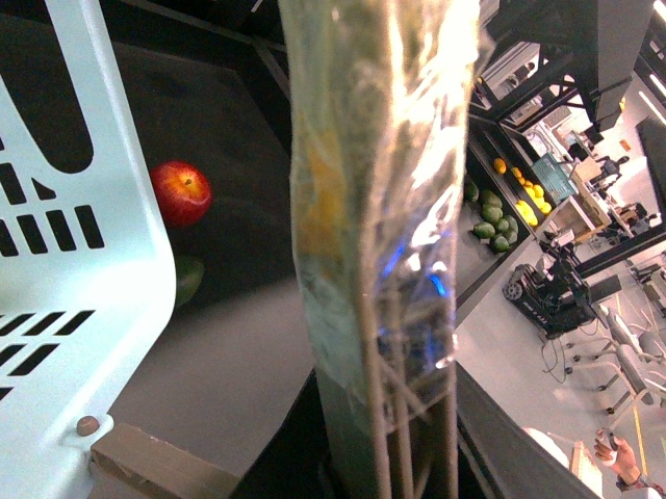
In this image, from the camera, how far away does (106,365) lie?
170 millimetres

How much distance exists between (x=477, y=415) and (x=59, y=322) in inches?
8.06

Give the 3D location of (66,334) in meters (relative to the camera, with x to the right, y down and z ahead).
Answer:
(-0.126, 0.037, 0.195)

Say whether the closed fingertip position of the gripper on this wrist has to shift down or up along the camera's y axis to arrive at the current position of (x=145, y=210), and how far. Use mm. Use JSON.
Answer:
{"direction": "up", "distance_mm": 42}

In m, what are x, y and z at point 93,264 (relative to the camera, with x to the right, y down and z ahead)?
(-0.128, 0.005, 0.220)

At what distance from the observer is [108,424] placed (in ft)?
0.455

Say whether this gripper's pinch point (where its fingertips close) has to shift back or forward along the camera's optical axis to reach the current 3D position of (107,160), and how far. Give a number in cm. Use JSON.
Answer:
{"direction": "forward", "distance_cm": 10.5}

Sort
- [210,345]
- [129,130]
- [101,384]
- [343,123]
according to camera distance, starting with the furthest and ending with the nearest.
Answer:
[210,345]
[129,130]
[101,384]
[343,123]

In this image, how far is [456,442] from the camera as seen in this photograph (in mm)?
63

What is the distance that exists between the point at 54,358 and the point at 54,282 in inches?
2.27

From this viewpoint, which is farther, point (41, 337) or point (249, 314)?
point (249, 314)

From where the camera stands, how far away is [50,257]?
224mm

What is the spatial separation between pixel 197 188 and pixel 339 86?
49.3 centimetres

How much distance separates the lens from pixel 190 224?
51.8cm

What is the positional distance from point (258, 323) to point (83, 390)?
0.397 m

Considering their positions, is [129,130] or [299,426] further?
[129,130]

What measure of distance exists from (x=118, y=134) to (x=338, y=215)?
18.8 cm

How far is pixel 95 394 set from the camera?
0.507 ft

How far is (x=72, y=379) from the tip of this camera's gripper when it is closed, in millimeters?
131

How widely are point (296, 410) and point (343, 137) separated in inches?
1.76

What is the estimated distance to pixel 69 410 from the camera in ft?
0.460

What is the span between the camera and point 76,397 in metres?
0.147

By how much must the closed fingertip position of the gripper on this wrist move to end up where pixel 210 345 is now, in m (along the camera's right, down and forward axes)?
(-0.152, 0.086, 0.379)

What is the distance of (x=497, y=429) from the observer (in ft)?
0.215

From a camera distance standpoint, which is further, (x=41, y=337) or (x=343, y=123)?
(x=41, y=337)

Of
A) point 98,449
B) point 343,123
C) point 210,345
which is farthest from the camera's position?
point 210,345

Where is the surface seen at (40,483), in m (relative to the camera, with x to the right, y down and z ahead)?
(-0.087, 0.068, 0.122)
